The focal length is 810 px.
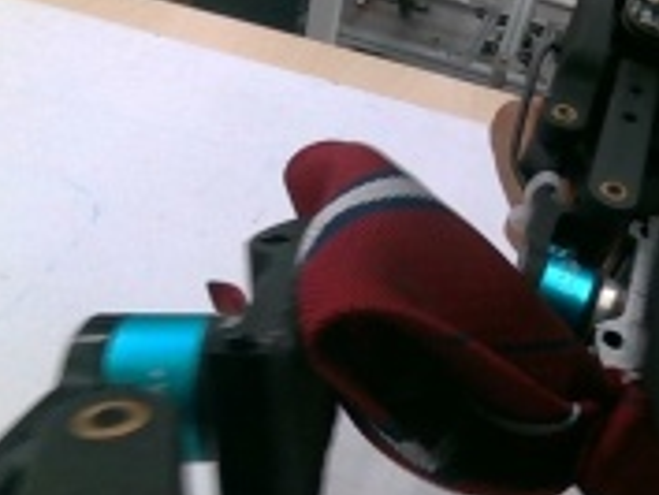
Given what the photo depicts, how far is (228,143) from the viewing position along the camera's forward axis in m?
0.457

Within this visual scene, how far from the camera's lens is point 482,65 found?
2.337 m

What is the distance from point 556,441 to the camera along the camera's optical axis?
0.384ft

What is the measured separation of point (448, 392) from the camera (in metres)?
0.112

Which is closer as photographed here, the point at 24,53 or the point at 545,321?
the point at 545,321

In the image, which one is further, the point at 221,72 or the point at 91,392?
the point at 221,72

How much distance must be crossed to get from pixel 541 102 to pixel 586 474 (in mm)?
84

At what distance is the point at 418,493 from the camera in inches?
10.94

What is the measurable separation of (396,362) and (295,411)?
29mm

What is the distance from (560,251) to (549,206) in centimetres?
1.1

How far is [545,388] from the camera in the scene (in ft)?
0.379

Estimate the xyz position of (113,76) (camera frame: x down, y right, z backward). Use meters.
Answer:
(-0.103, -0.129, -0.502)

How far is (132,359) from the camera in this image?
0.274 feet

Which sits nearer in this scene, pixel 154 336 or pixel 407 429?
pixel 154 336

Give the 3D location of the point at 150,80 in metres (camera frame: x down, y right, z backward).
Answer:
(-0.102, -0.107, -0.504)

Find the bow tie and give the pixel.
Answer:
(426, 299)

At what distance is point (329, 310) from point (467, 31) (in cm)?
260.3

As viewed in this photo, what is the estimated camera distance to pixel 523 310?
0.114 m
